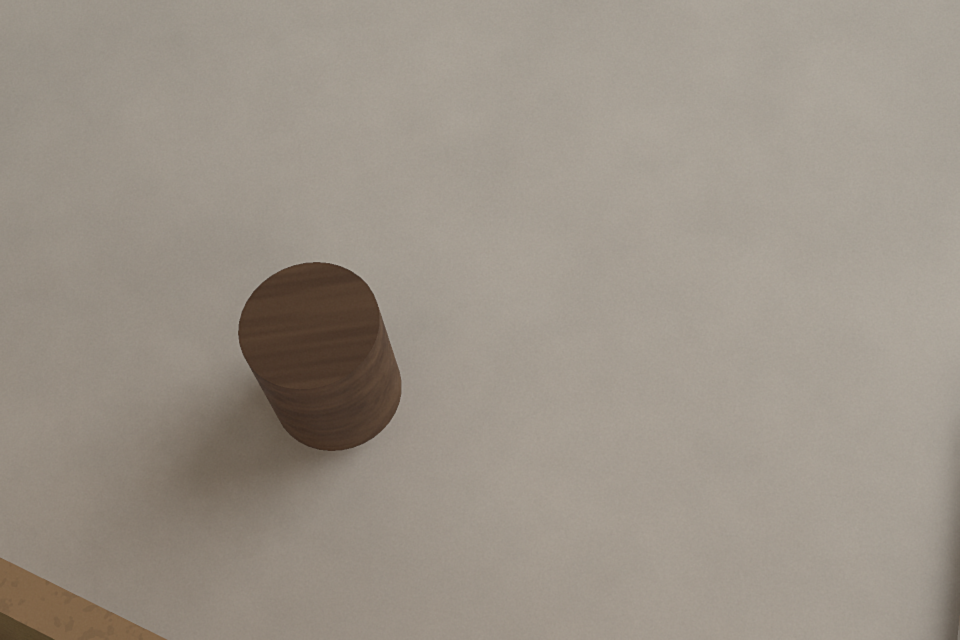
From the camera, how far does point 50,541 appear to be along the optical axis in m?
0.385

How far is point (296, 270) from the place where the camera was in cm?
36.9

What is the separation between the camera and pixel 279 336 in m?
0.360

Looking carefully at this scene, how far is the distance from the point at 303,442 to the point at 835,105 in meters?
0.205

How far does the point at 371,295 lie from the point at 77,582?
0.393 ft

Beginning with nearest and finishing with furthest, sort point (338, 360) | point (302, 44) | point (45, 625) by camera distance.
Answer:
point (45, 625), point (338, 360), point (302, 44)

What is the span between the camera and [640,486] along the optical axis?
1.239 ft

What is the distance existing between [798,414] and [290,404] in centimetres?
14.7

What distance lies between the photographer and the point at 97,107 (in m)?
0.459

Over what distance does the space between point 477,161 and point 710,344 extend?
10.0 cm

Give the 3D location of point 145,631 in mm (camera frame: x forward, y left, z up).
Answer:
(195, 50, -46)

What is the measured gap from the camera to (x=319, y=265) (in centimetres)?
37.0

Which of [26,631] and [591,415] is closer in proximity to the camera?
[26,631]

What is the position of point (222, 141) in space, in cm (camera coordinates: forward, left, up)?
(44.7, 8.8, 6.1)

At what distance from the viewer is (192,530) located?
0.383m

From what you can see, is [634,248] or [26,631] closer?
[26,631]

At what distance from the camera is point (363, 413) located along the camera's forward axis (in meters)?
0.376
